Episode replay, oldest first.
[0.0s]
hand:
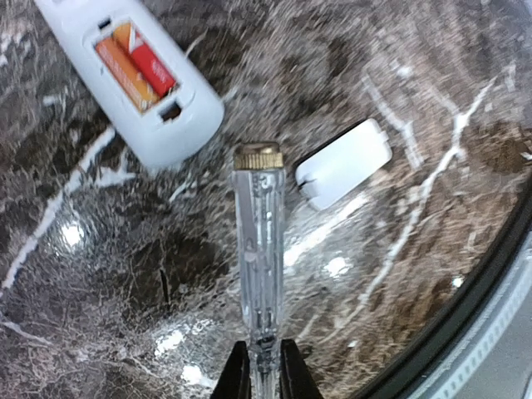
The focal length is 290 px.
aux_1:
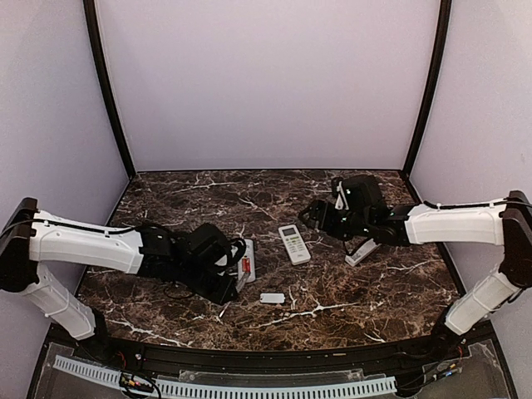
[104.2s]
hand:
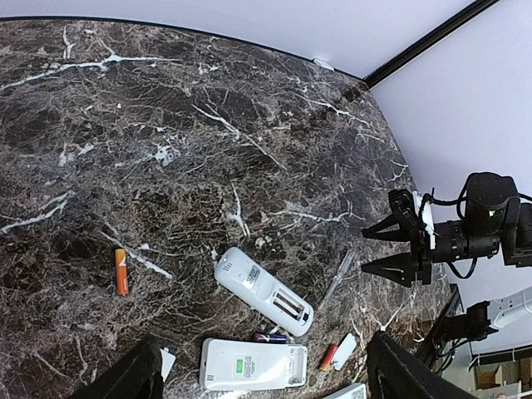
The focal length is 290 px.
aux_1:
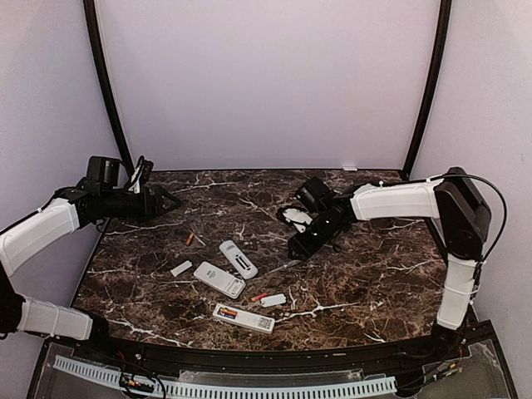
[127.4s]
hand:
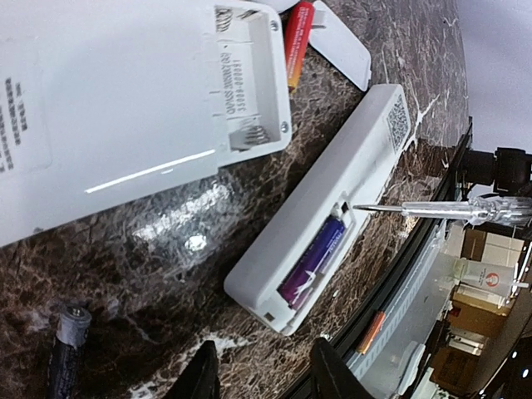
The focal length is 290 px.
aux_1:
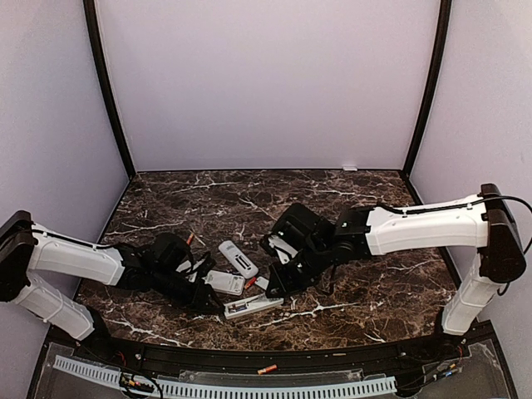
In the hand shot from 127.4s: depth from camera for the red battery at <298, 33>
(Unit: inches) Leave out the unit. 3.9
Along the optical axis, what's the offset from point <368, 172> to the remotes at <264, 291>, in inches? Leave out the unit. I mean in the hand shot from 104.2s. -11.1
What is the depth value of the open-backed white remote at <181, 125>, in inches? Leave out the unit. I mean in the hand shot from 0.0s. 4.4
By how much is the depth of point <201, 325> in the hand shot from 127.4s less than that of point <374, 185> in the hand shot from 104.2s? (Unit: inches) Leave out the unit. 18.9
